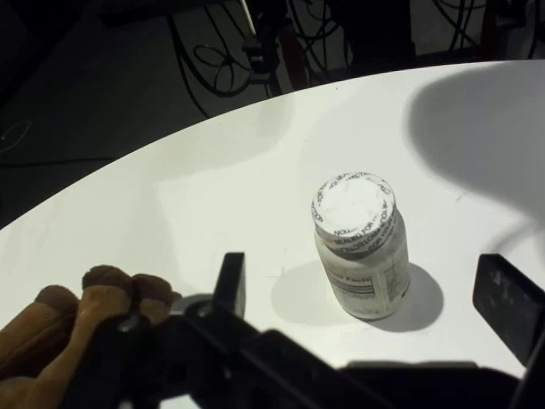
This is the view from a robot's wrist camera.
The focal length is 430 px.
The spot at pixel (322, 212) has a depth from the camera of 205 millimetres.
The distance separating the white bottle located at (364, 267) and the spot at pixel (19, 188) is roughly 1861 millimetres.
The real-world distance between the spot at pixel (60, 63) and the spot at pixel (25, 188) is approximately 976 millimetres.
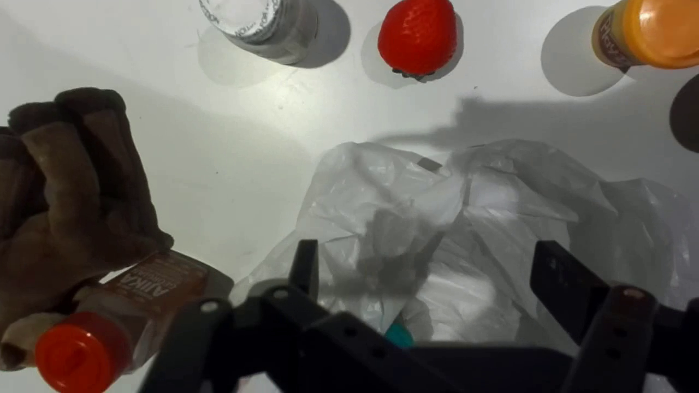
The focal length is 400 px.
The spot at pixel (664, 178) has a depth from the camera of 257 millimetres.
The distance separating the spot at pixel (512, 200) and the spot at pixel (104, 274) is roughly 281 millimetres.
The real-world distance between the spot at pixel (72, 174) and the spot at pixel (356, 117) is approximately 182 millimetres.
